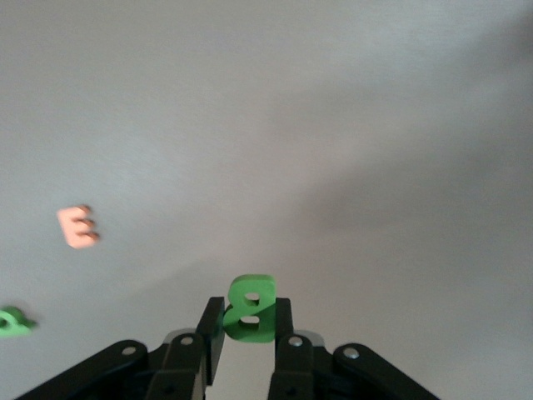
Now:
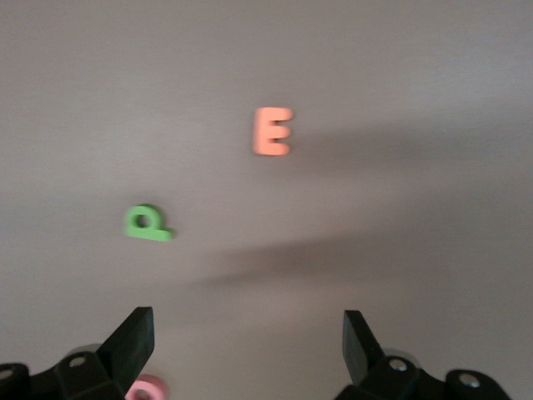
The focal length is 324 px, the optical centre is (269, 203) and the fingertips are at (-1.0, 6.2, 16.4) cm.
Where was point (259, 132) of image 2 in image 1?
[65, 231]
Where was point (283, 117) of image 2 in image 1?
[81, 213]
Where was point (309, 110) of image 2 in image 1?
[101, 201]
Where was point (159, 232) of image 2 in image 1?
[21, 326]
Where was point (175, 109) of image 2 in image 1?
out of view
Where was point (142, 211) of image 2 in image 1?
out of view
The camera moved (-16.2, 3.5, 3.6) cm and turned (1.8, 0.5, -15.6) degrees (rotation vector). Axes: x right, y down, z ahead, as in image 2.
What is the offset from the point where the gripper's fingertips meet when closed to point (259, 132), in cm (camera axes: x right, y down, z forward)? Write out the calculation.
Same point in image 1: (65, 231)
Lens distortion: small
With the camera's turn undone = (65, 231) rotated by (-1.8, -0.5, 15.6) degrees = (60, 185)
Shift in x = 60 − 259 = -199 px
Pixels from centre = 60 − 269 = -209 px
Depth = (focal length × move right − pixels from centre × move ahead) ÷ shift = (324 × (-16.2) − (-209) × 3.6) ÷ (-199) = (-5248.8 − (-752.4)) ÷ (-199) = -4496.4 ÷ (-199) = 22.6 cm
Right of the camera = (x − centre x) × depth ÷ focal length = (259 − 269) × 22.6 ÷ 324 = -0.7 cm
Down from the camera = (y − centre y) × depth ÷ focal length = (132 − 203) × 22.6 ÷ 324 = -5.0 cm
Offset = (right, down, depth) − fingertips = (-0.7, -5.0, 22.6) − (-1.0, 6.2, 16.4) = (0.3, -11.2, 6.2) cm
Between the fingers? no
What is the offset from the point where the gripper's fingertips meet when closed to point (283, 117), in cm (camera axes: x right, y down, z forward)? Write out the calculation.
Same point in image 1: (81, 213)
Lens distortion: small
With the camera's turn undone = (81, 213) rotated by (-1.8, -0.5, 15.6) degrees = (80, 172)
Shift in x = 80 − 283 = -203 px
Pixels from centre = 80 − 269 = -189 px
Depth = (focal length × move right − pixels from centre × move ahead) ÷ shift = (324 × (-16.2) − (-189) × 3.6) ÷ (-203) = (-5248.8 − (-680.4)) ÷ (-203) = -4568.4 ÷ (-203) = 22.5 cm
Right of the camera = (x − centre x) × depth ÷ focal length = (283 − 269) × 22.5 ÷ 324 = 1.0 cm
Down from the camera = (y − centre y) × depth ÷ focal length = (117 − 203) × 22.5 ÷ 324 = -6.0 cm
Offset = (right, down, depth) − fingertips = (1.0, -6.0, 22.5) − (-1.0, 6.2, 16.4) = (2.0, -12.2, 6.1) cm
Between the fingers? no
